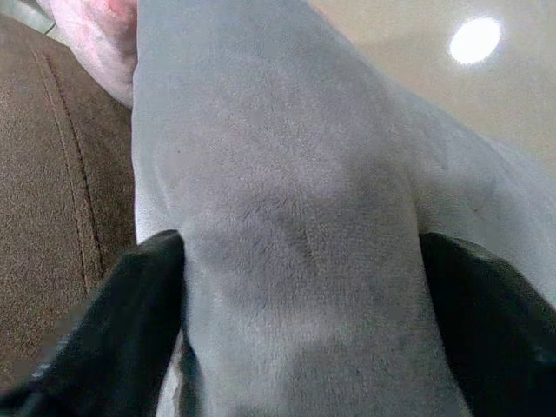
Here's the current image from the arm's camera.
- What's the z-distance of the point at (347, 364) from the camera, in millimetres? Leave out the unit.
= 70
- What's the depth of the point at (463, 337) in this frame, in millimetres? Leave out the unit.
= 78
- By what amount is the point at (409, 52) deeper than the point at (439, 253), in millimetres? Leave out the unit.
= 332
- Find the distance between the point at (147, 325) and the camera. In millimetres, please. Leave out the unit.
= 72
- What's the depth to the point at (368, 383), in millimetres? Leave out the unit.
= 70
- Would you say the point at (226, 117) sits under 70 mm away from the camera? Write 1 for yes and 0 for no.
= 0
